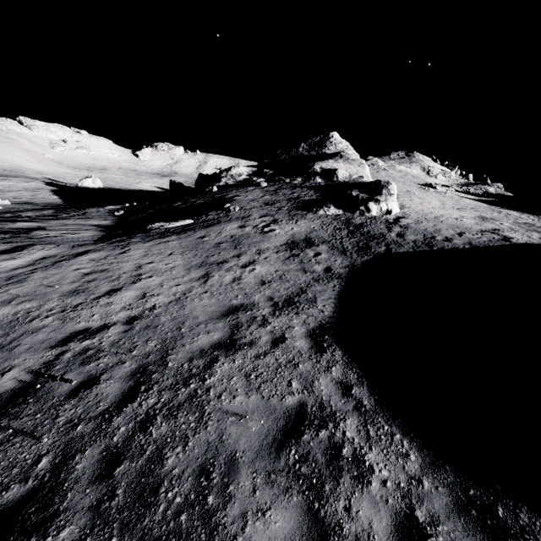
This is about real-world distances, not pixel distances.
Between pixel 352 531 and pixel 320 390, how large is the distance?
86.6 inches

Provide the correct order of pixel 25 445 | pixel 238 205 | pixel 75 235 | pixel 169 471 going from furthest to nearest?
pixel 238 205 → pixel 75 235 → pixel 25 445 → pixel 169 471

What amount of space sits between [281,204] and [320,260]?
11.9m

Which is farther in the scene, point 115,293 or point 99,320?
point 115,293

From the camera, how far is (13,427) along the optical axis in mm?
4551

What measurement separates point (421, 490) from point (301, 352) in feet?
10.4

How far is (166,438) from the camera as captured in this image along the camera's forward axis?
4.37m

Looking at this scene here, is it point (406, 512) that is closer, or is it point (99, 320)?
point (406, 512)

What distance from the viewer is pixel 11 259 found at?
1096 cm

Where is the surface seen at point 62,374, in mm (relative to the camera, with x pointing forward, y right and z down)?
(5672, -4369, 2171)

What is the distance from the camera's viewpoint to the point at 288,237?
15852mm

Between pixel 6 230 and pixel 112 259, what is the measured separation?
8454 millimetres

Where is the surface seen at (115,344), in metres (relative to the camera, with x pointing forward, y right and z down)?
(6.57, -3.77, 1.80)

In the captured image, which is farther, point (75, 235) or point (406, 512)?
point (75, 235)

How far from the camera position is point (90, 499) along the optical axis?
11.8ft

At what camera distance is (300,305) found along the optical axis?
8.64m

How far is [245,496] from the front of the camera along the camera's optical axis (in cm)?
358

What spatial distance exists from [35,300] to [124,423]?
591cm

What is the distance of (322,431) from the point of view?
4.53m

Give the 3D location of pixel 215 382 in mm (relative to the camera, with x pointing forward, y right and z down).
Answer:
(5402, -1089, 2237)

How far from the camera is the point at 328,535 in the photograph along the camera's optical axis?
3.25m

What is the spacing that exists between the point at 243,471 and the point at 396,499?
2.10 meters

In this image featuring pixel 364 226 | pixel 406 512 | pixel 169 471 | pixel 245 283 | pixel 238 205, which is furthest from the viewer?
pixel 238 205
